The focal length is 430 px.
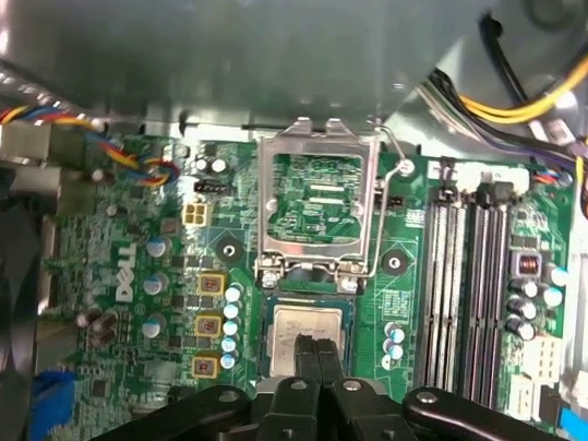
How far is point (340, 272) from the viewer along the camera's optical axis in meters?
0.193

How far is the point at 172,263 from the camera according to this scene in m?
0.196

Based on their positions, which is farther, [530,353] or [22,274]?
[530,353]

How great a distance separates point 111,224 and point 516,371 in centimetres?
19.7

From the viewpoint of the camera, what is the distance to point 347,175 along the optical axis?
0.642 ft

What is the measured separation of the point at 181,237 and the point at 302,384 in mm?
103

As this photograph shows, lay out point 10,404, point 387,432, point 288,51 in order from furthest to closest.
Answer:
1. point 10,404
2. point 288,51
3. point 387,432

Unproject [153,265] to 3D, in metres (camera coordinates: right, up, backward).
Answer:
(-0.064, -0.021, -0.197)

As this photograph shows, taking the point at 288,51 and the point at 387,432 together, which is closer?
the point at 387,432

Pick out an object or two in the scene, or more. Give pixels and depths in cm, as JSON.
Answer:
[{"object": "cpu", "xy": [311, 321], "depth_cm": 18.9}, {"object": "green board", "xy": [148, 231], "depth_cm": 19.7}]

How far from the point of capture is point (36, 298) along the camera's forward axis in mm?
147

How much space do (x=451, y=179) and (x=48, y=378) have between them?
0.198 m

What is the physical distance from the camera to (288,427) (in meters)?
0.090

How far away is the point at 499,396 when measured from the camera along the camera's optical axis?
0.633 feet

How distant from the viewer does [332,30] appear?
0.093 metres

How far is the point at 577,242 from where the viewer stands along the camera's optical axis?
0.203m

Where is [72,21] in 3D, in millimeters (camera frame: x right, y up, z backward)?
(-51, 46, -98)

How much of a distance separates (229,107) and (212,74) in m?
0.039
